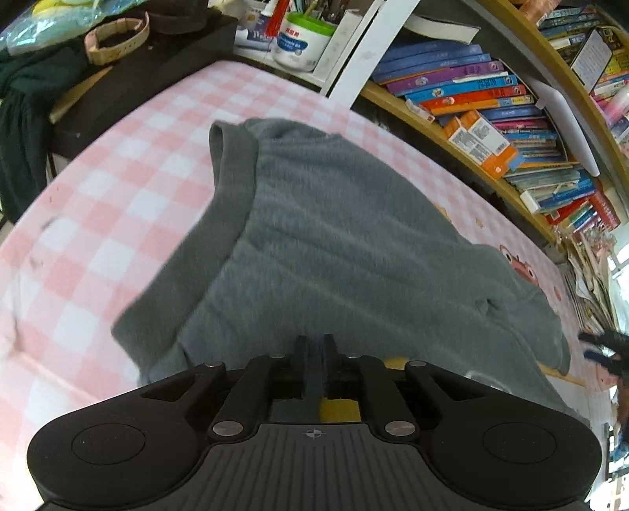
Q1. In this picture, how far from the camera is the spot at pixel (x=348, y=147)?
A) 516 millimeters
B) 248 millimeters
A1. B)

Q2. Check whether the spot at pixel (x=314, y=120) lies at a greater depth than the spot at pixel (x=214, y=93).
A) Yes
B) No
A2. A)

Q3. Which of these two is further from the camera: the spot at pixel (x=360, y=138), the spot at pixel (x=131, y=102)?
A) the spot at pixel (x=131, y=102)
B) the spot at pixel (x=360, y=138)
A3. B)

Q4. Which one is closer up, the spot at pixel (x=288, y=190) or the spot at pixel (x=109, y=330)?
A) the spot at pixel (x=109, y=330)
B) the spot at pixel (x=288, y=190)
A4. A)

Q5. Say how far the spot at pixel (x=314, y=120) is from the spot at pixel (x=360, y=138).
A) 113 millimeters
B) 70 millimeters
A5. B)

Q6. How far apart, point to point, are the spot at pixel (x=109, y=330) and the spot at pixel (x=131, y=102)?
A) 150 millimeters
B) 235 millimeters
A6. B)

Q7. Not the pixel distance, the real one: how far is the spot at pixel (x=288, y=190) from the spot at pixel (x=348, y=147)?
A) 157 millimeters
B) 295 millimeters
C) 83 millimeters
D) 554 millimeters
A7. C)

